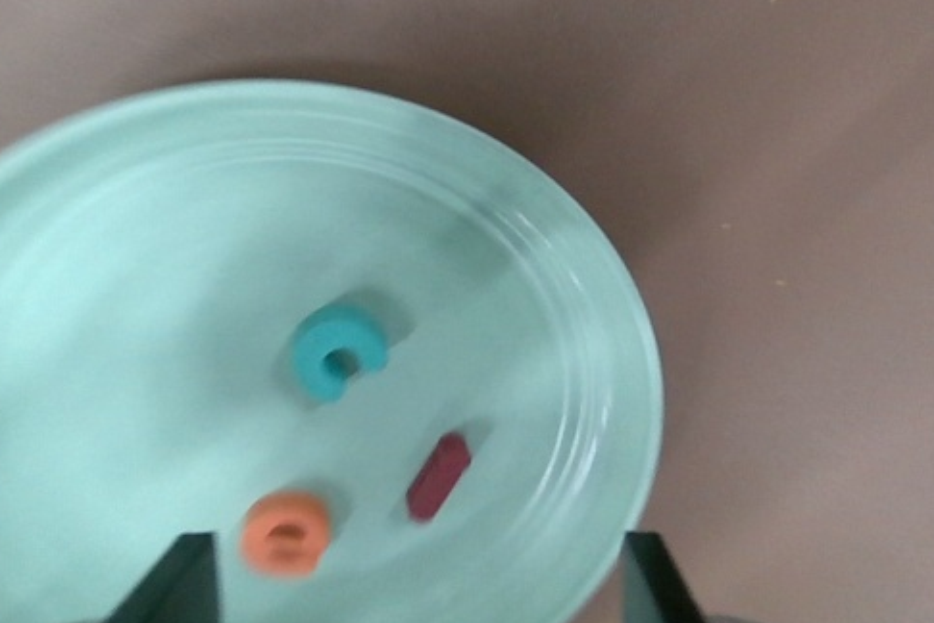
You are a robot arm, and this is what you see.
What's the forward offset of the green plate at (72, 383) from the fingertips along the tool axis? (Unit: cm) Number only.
2.4

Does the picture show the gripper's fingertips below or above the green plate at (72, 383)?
below

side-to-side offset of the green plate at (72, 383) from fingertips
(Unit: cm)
left by 8.9

